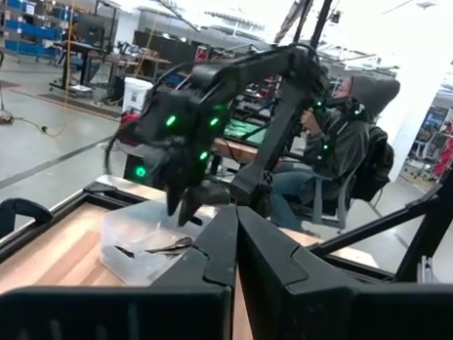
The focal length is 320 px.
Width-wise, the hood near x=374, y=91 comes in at 0.2m.
